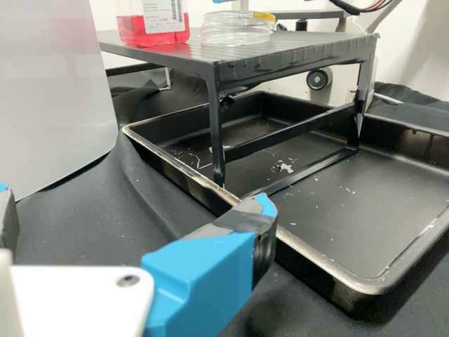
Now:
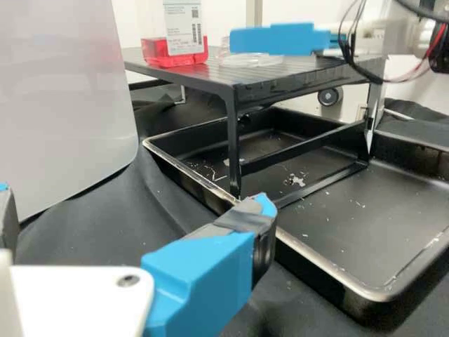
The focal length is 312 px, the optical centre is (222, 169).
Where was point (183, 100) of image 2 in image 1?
[168, 86]
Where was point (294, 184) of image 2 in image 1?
[282, 170]
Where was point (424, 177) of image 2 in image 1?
[415, 161]
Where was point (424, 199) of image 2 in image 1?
[415, 183]
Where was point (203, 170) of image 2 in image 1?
[186, 157]
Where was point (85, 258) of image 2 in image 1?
[58, 253]
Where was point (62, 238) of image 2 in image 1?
[33, 232]
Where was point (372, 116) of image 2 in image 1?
[363, 98]
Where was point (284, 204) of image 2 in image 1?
[272, 192]
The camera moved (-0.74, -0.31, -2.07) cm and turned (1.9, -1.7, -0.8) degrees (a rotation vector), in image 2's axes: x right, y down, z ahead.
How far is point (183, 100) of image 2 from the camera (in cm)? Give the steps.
In image 1: (168, 86)
Lens distortion: small
Corrected for the turn = (168, 86) rotated by (-1.9, 1.7, 0.8) degrees = (179, 97)
Disparity in x = 179 − 183 = -4 px, too small to triangulate
Estimated depth ≈ 86.9 cm
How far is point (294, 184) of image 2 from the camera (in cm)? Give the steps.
In image 1: (282, 170)
Lens distortion: small
Corrected for the turn = (282, 170) rotated by (-1.9, 1.7, 0.8) degrees = (292, 181)
Disparity in y = 181 − 184 = -3 px, too small to triangulate
Estimated depth ≈ 42.5 cm
